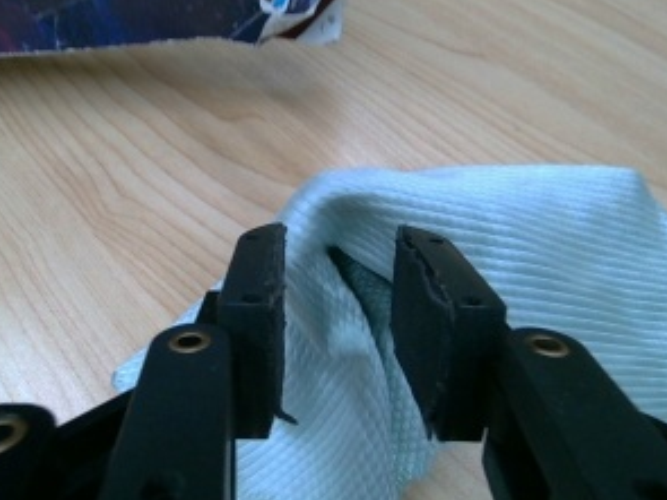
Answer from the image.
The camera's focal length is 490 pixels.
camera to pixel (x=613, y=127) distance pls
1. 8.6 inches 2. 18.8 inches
1
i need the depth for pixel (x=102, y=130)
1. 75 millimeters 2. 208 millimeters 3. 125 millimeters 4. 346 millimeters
2
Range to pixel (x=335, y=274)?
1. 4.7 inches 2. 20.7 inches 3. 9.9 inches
1
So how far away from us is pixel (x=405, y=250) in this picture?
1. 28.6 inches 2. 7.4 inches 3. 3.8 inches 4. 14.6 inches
3
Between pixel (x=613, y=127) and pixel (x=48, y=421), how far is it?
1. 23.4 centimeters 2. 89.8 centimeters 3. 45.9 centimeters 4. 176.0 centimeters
1
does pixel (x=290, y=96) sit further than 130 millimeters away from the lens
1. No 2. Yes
2
